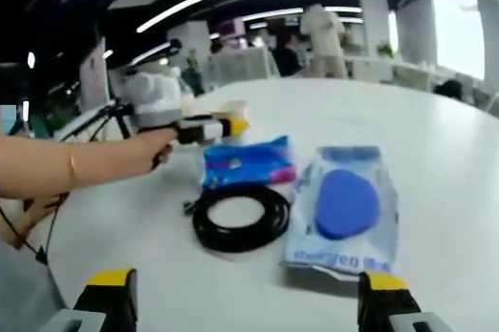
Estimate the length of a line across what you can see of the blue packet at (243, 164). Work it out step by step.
Actual size ~ 12.7 cm
Edges: (204, 170), (290, 158)
Size in the image = sqrt((290 - 204)**2 + (170 - 158)**2) = 87 px
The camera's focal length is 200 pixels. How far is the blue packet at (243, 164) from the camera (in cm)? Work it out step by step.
Depth = focal length * actual size / size in the image = 200 * 12.7 / 87 = 29.2 cm
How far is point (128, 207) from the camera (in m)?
0.296
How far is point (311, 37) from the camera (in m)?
1.956
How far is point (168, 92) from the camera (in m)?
0.231
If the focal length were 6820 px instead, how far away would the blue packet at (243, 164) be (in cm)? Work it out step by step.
Depth = focal length * actual size / size in the image = 6820 * 12.7 / 87 = 995.6 cm
